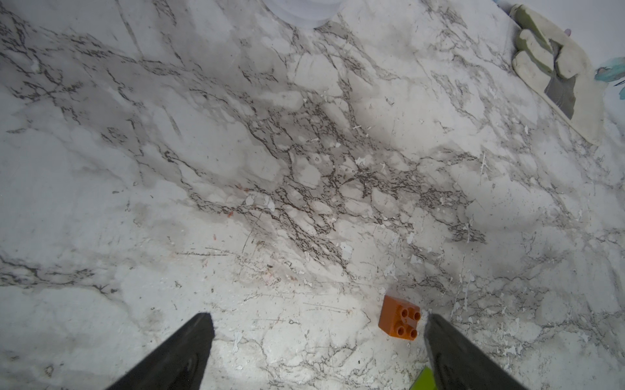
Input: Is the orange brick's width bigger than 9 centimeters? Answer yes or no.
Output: No
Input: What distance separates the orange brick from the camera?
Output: 21 centimeters
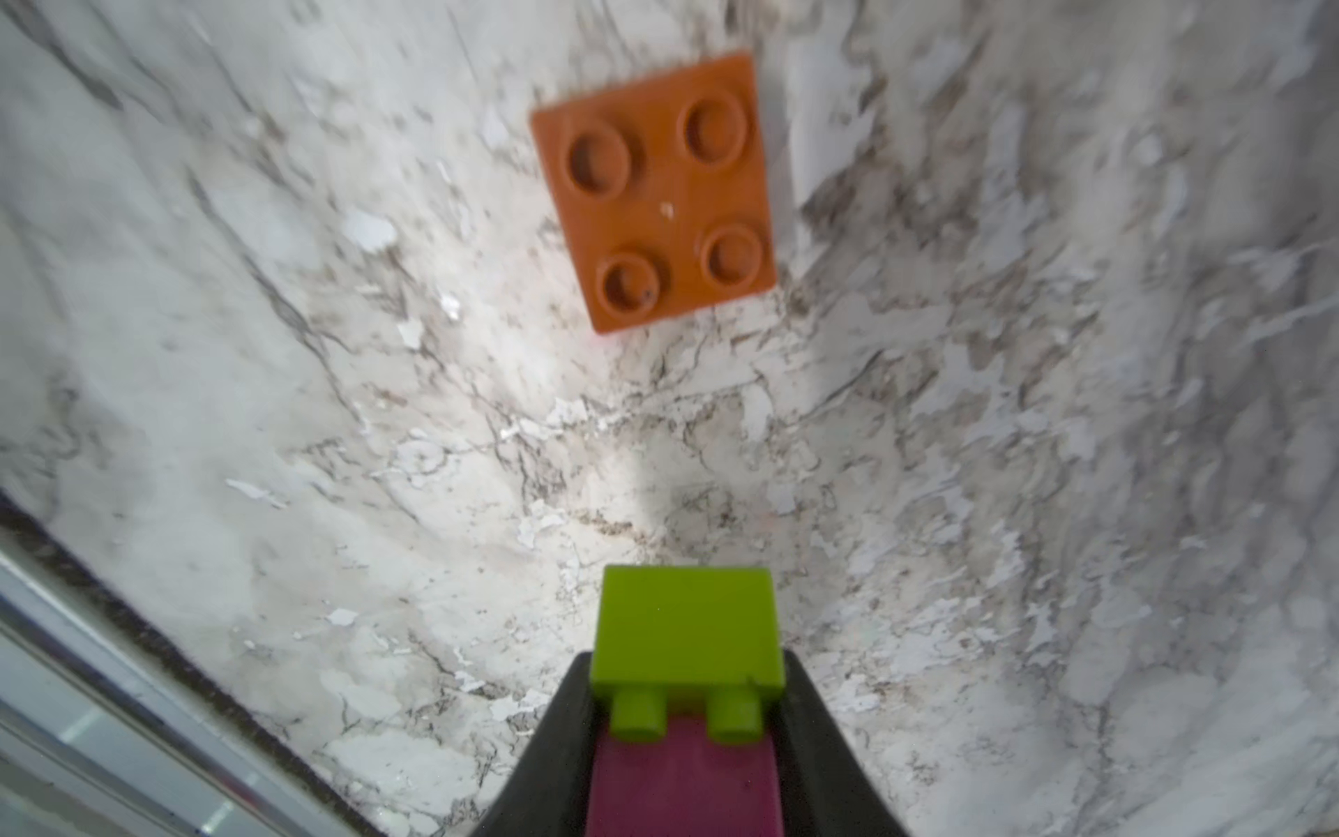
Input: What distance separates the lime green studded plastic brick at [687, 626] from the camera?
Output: 8 centimeters
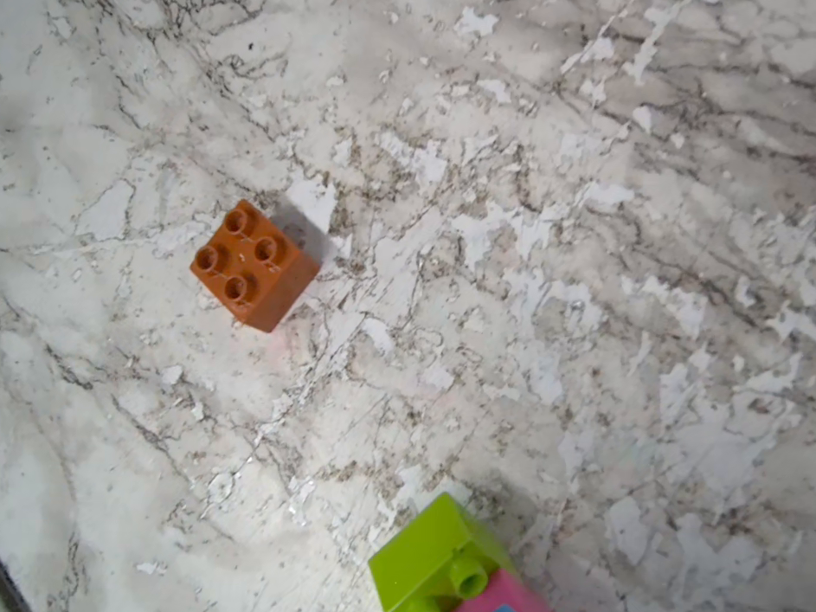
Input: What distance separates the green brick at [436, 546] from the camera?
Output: 16 centimeters
